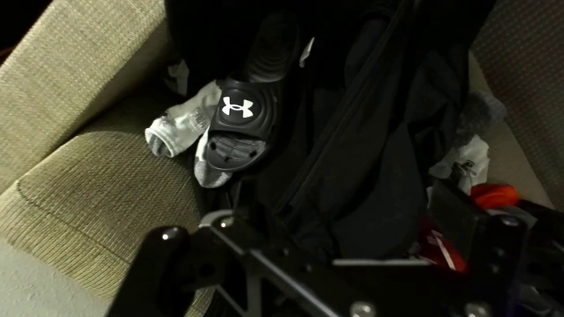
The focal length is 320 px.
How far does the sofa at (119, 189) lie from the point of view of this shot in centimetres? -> About 48.4 cm.
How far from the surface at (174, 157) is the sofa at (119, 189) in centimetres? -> I get 10.7 cm.
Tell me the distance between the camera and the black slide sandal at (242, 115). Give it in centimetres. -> About 49.3 cm.
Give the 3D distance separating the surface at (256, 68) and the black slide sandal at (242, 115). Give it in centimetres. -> The distance is about 9.1 cm.
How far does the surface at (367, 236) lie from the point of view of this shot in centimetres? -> Somewhere near 52.5 cm.
